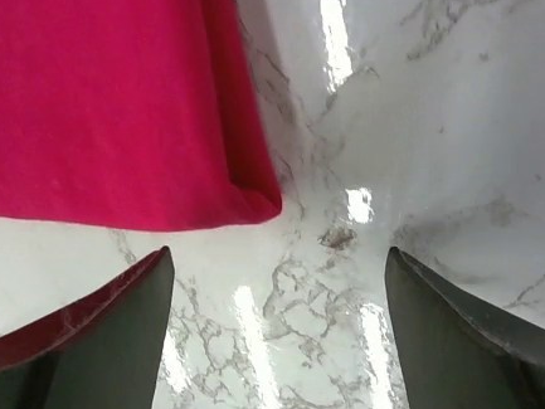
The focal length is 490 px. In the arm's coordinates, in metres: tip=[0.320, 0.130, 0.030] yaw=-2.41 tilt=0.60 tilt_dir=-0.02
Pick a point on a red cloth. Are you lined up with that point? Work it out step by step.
Red cloth: pixel (67, 83)
Going straight down, the gripper lands at: (303, 234)
Offset right in the image ~ -0.080 m
Offset up in the image ~ 0.046 m
Image right, in the arm's axes = (cos(yaw), sin(yaw)) = (cos(-2.41), sin(-2.41)) = (-0.744, -0.668)
Image up, in the arm's axes = (-sin(yaw), cos(yaw)) = (0.668, -0.744)
Move = offset right * image right + offset up * image up = -0.080 * (-0.744, -0.668) + 0.046 * (0.668, -0.744) = (0.090, 0.019) m
Goal = tip + move = (0.320, 0.130) + (0.090, 0.019) = (0.410, 0.149) m
Length of the move = sqrt(0.090**2 + 0.019**2) = 0.092 m
Lined up (within 0.02 m)? 0.092 >= 0.02, so no
